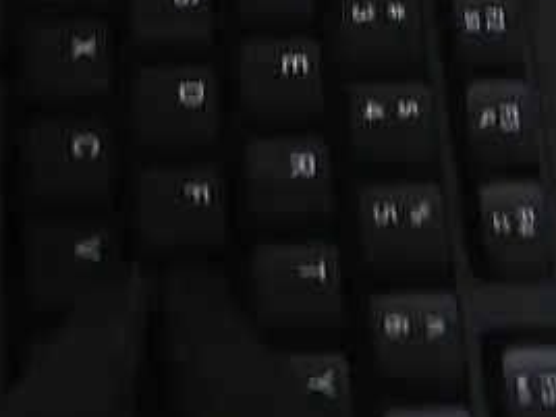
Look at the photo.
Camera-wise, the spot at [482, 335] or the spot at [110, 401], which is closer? The spot at [110, 401], I think.
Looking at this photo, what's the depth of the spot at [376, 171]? Looks like 18.4 cm.
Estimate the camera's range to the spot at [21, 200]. I'd estimate 17.4 cm.
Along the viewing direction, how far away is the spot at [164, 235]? The depth is 17.5 cm.
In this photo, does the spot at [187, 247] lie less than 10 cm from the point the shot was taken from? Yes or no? No
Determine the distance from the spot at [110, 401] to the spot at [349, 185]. Straight line: 10.5 cm.
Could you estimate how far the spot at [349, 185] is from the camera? Estimated at 18.4 cm.
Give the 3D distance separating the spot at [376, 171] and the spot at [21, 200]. Close to 6.2 cm.
